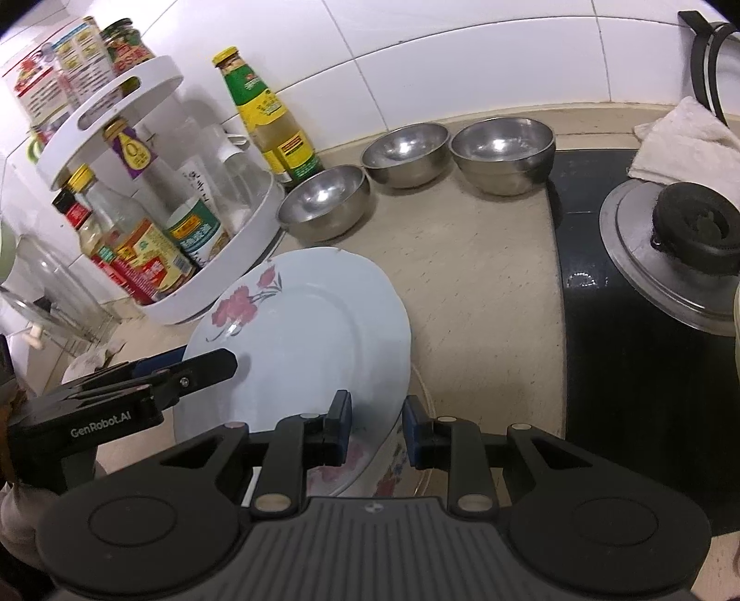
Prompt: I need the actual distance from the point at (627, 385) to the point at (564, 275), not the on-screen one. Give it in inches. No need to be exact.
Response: approx. 4 in

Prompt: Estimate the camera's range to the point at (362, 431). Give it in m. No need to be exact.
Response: approx. 0.14 m

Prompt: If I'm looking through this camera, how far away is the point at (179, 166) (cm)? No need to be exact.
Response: approx. 39 cm

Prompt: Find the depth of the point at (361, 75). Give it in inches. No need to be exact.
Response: approx. 16 in

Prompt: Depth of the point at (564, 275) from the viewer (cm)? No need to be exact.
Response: approx. 24 cm

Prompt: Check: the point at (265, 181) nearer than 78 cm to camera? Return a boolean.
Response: true

